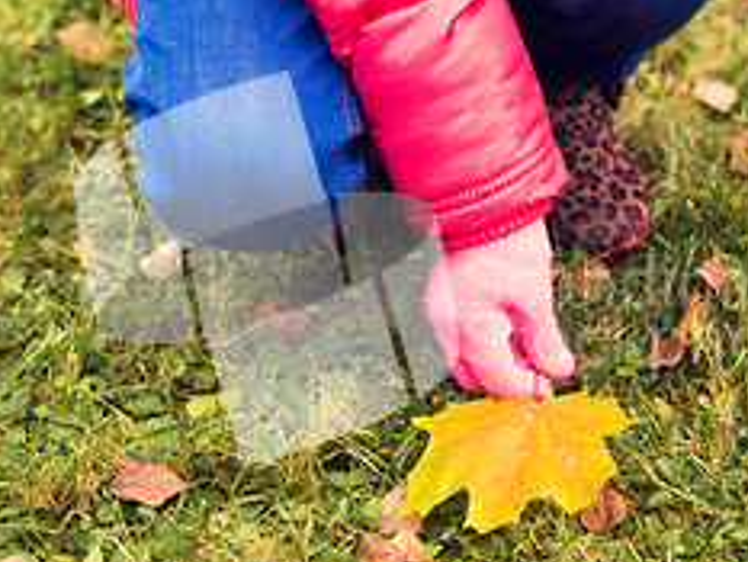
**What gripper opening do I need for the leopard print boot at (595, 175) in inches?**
~2.4 inches

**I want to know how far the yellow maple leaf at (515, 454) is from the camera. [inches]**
~31.8 inches

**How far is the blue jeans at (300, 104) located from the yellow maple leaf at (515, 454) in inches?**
~9.6 inches

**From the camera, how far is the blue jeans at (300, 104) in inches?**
~33.4 inches

